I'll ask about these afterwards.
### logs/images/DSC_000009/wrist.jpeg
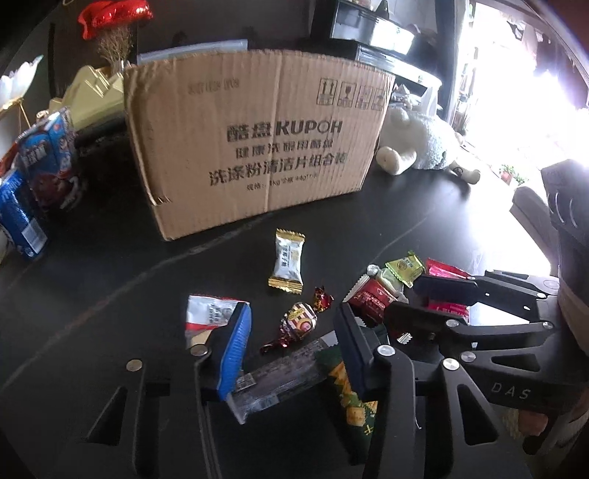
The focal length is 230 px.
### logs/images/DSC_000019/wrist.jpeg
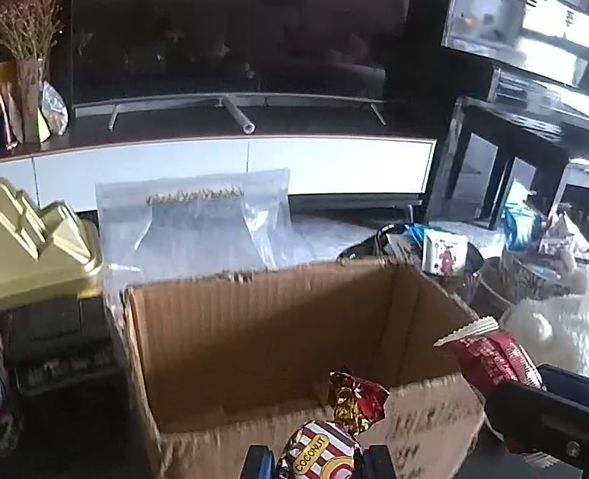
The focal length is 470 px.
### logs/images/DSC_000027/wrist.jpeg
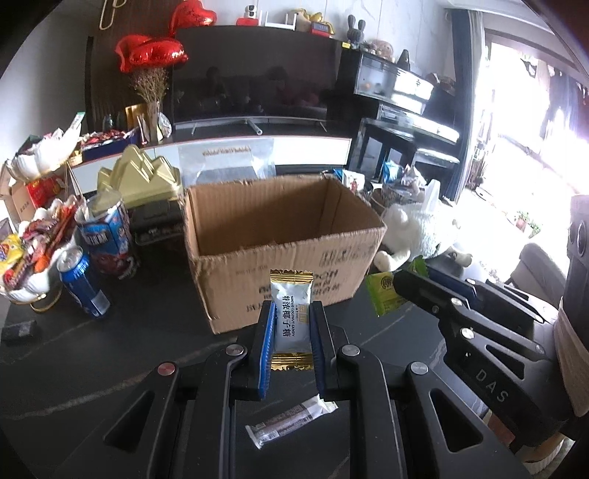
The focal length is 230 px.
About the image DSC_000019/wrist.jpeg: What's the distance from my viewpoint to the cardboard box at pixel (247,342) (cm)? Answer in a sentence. It's about 37.2 cm away.
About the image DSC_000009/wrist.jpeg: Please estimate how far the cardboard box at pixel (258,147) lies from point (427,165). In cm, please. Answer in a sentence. My estimate is 36.0 cm.
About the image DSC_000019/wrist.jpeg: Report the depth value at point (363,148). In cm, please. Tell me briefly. Roughly 152.9 cm from the viewpoint.
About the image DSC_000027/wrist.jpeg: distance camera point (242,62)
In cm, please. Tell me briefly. About 109.5 cm from the camera.
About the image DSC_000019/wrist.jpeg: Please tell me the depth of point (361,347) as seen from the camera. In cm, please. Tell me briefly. Looks like 42.5 cm.
